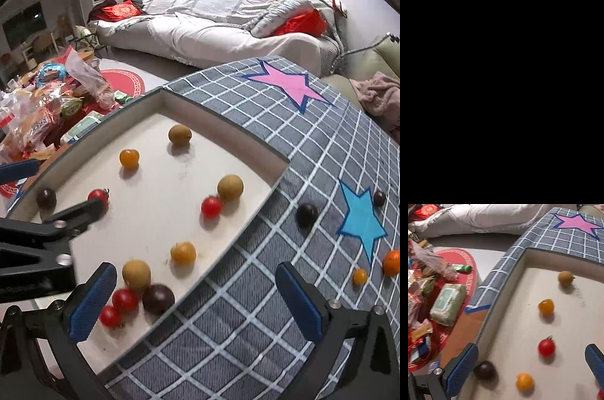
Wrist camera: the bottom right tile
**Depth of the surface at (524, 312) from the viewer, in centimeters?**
19.0

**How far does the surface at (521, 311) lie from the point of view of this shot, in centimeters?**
19.2

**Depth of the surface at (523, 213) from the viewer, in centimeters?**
83.0

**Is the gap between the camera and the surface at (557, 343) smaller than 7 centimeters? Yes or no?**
no

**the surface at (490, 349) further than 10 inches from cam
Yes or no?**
no

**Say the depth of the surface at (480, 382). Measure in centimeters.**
14.5

